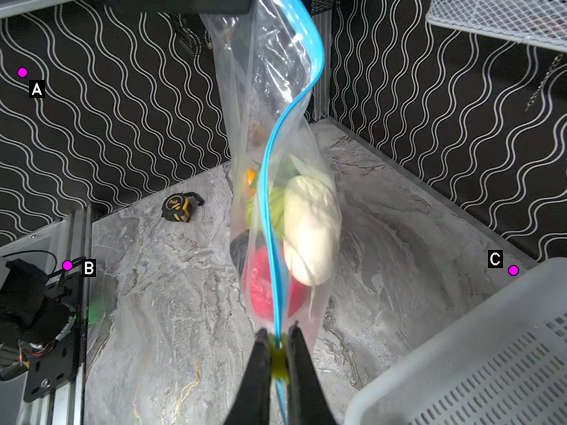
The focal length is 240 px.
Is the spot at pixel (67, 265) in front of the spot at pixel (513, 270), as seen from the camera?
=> No
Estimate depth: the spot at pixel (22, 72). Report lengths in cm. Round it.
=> 41
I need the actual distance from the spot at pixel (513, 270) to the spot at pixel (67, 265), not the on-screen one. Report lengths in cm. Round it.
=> 81
